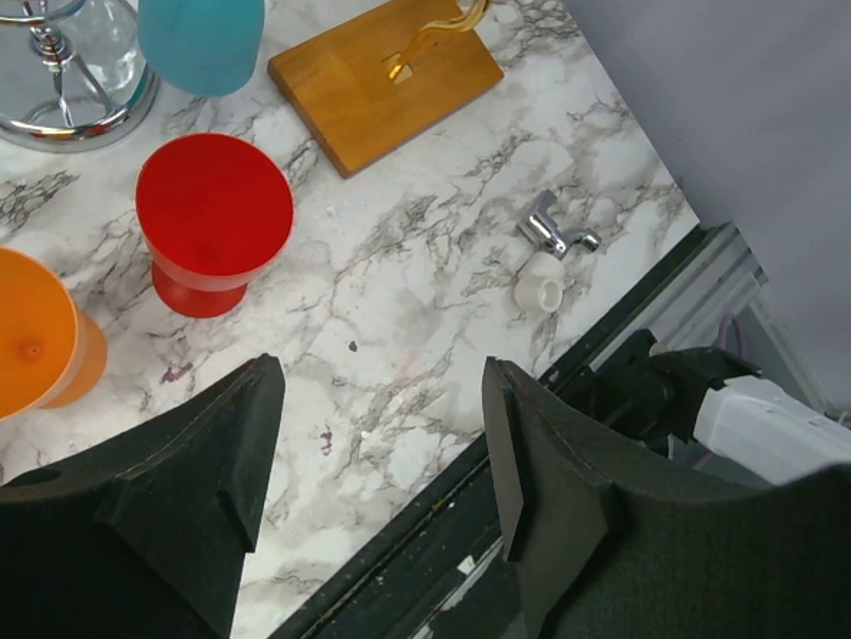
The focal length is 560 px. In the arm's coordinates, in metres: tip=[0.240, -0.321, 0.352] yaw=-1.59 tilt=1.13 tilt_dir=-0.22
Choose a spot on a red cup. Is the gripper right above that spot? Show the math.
Red cup: pixel (215, 200)
Going straight down, the gripper lands at: (237, 406)
Error right in the picture: about -0.036 m
Error up in the picture: about 0.111 m
Picture right, in the arm's axes = (cos(yaw), sin(yaw)) = (cos(-1.59), sin(-1.59)) = (-0.019, -1.000)
Picture up, in the arm's axes = (-sin(yaw), cos(yaw)) = (1.000, -0.019)
Move = error right * picture right + error up * picture up = -0.036 * (-0.019, -1.000) + 0.111 * (1.000, -0.019) = (0.112, 0.034) m
Goal = tip + move = (0.240, -0.321) + (0.112, 0.034) = (0.352, -0.287) m
Length of the move = sqrt(0.112^2 + 0.034^2) = 0.117 m
Lined up (within 0.02 m)? 0.117 >= 0.02, so no
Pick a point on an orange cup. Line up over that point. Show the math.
Orange cup: pixel (20, 348)
Going straight down, the gripper lands at: (237, 406)
Error right in the picture: about -0.143 m
Error up in the picture: about 0.032 m
Picture right, in the arm's axes = (cos(yaw), sin(yaw)) = (cos(-1.59), sin(-1.59)) = (-0.019, -1.000)
Picture up, in the arm's axes = (-sin(yaw), cos(yaw)) = (1.000, -0.019)
Move = error right * picture right + error up * picture up = -0.143 * (-0.019, -1.000) + 0.032 * (1.000, -0.019) = (0.035, 0.142) m
Goal = tip + move = (0.240, -0.321) + (0.035, 0.142) = (0.275, -0.179) m
Length of the move = sqrt(0.035^2 + 0.142^2) = 0.146 m
Lined up to begin with (within 0.02 m)? 0.146 >= 0.02, so no
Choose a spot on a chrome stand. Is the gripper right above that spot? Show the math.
Chrome stand: pixel (62, 82)
Going straight down, the gripper lands at: (237, 406)
Error right in the picture: about -0.149 m
Error up in the picture: about 0.239 m
Picture right, in the arm's axes = (cos(yaw), sin(yaw)) = (cos(-1.59), sin(-1.59)) = (-0.019, -1.000)
Picture up, in the arm's axes = (-sin(yaw), cos(yaw)) = (1.000, -0.019)
Move = error right * picture right + error up * picture up = -0.149 * (-0.019, -1.000) + 0.239 * (1.000, -0.019) = (0.242, 0.144) m
Goal = tip + move = (0.240, -0.321) + (0.242, 0.144) = (0.482, -0.177) m
Length of the move = sqrt(0.242^2 + 0.144^2) = 0.282 m
Lined up (within 0.02 m)? 0.282 >= 0.02, so no
